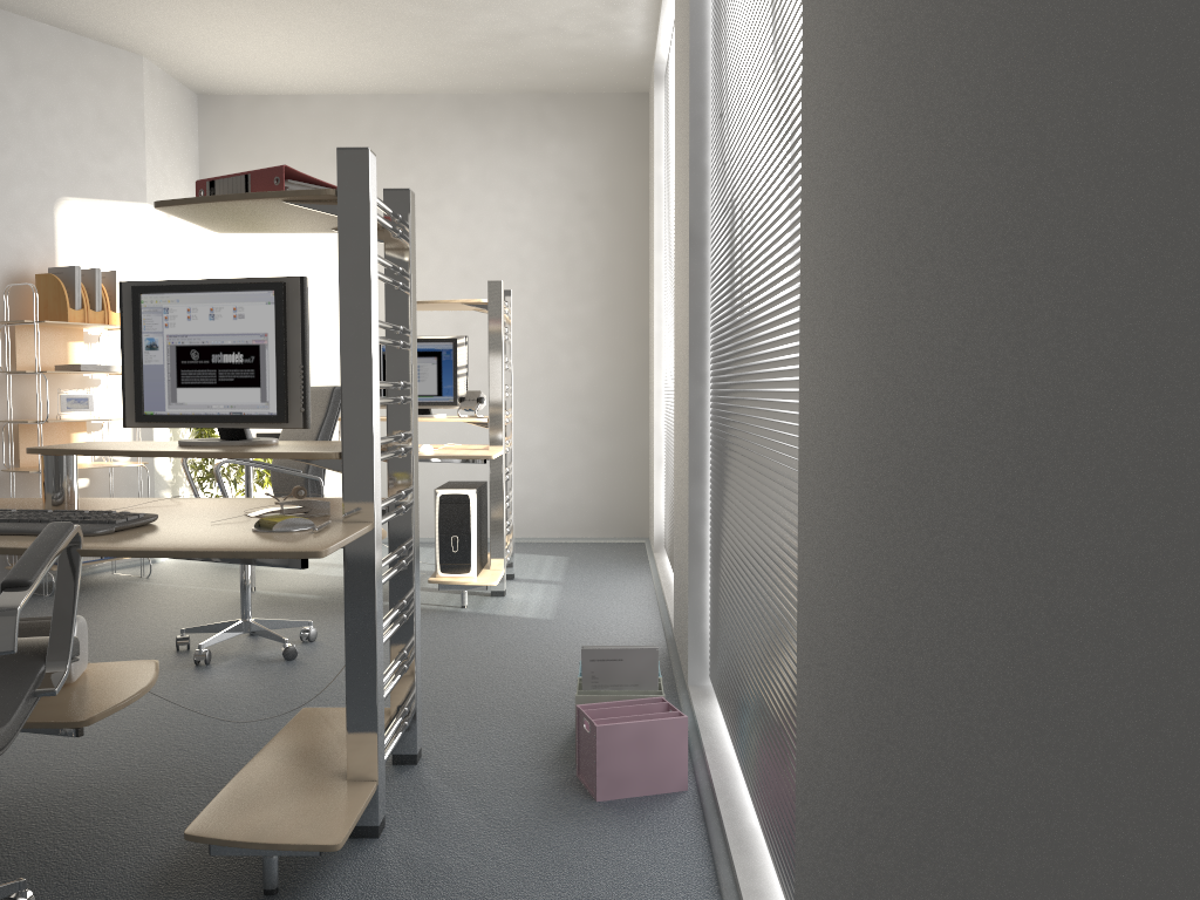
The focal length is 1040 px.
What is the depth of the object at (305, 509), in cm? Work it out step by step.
Edge pixels: (281, 508), (331, 508)
True size ≈ 11.6 cm
Apparent size = 331 − 281 = 50 px
Depth = focal length × true size ÷ apparent size = 1040 × 11.6 ÷ 50 = 241.3 cm
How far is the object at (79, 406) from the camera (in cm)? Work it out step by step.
Edge pixels: (58, 404), (95, 404)
True size ≈ 19.3 cm
Apparent size = 95 − 58 = 37 px
Depth = focal length × true size ÷ apparent size = 1040 × 19.3 ÷ 37 = 542.5 cm
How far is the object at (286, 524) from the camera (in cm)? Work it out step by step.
Edge pixels: (254, 524), (317, 527)
True size ≈ 13.6 cm
Apparent size = √((317 − 254)² + (527 − 524)²) = 63 px
Depth = focal length × true size ÷ apparent size = 1040 × 13.6 ÷ 63 = 224.5 cm
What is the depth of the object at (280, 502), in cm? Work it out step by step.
Edge pixels: (249, 517), (305, 489)
True size ≈ 15.0 cm
Apparent size = √((305 − 249)² + (517 − 489)²) = 63 px
Depth = focal length × true size ÷ apparent size = 1040 × 15.0 ÷ 63 = 247.6 cm
